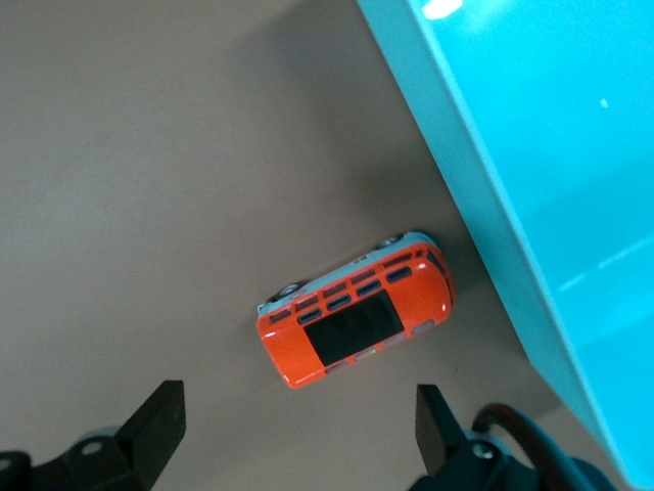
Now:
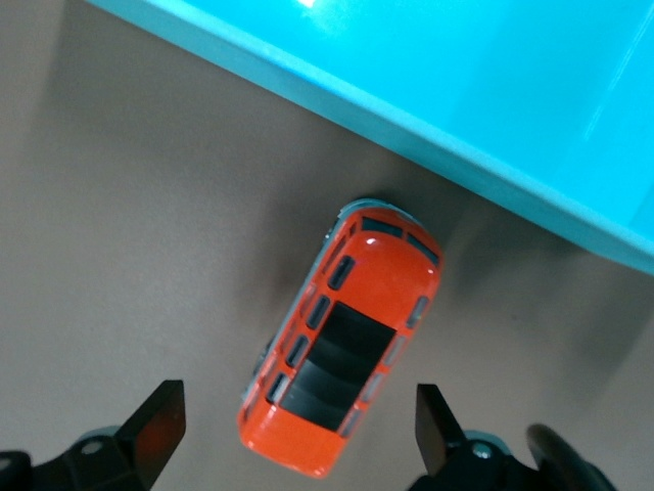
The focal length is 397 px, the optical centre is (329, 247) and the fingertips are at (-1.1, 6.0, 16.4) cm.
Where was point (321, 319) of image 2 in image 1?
[367, 293]
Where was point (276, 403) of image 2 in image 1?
[302, 324]
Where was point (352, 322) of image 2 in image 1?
[384, 307]
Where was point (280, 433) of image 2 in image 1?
[291, 342]
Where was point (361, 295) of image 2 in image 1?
[401, 295]
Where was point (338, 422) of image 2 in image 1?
[332, 361]
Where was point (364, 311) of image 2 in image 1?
[396, 306]
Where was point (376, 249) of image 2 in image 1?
[427, 274]
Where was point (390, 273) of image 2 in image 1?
[424, 294]
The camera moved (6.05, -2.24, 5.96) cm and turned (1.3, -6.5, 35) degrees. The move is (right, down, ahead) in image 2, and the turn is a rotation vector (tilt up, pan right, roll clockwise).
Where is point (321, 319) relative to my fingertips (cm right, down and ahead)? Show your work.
Match in image 1: (367, 293)
Lens distortion: small
Without the rotation = (367, 293) rotated by (-1.3, 6.5, -35) degrees = (433, 258)
Shift in x = 433 − 321 = 112 px
Pixels from centre = 433 − 329 = 104 px
Depth = (focal length × move right − pixels from centre × move ahead) / shift = (397 × 6.05 − 104 × 5.96) / 112 = (2401.85 − 619.84) / 112 = 1782.01 / 112 = 15.9 cm
Right of the camera = (x − centre x) × depth / focal length = (321 − 329) × 15.9 / 397 = -0.3 cm
Down from the camera = (y − centre y) × depth / focal length = (319 − 247) × 15.9 / 397 = 2.9 cm
From the fingertips = (right, down, depth) − fingertips = (-0.3, 2.9, 15.9) − (-1.1, 6.0, 16.4) = (0.8, -3.1, -0.5) cm
Is that point where the fingertips would close? no
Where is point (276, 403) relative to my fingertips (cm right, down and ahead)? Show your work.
Match in image 1: (302, 324)
Lens distortion: small
Without the rotation = (302, 324) rotated by (-1.3, 6.5, -35) degrees = (397, 321)
Shift in x = 397 − 276 = 121 px
Pixels from centre = 397 − 329 = 68 px
Depth = (focal length × move right − pixels from centre × move ahead) / shift = (397 × 6.05 − 68 × 5.96) / 121 = (2401.85 − 405.28) / 121 = 1996.57 / 121 = 16.5 cm
Right of the camera = (x − centre x) × depth / focal length = (276 − 329) × 16.5 / 397 = -2.2 cm
Down from the camera = (y − centre y) × depth / focal length = (403 − 247) × 16.5 / 397 = 6.5 cm
From the fingertips = (right, down, depth) − fingertips = (-2.2, 6.5, 16.5) − (-1.1, 6.0, 16.4) = (-1.1, 0.5, 0.1) cm
Is that point where the fingertips would close? yes
